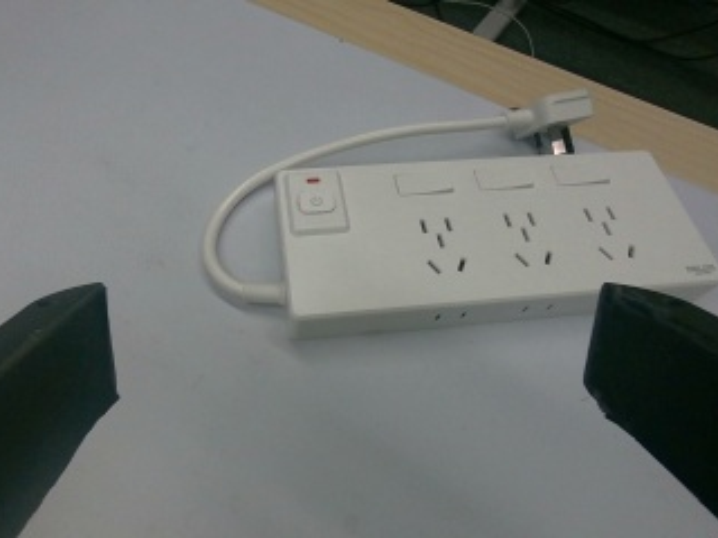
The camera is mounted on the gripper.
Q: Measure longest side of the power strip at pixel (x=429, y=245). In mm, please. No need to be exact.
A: 209 millimeters
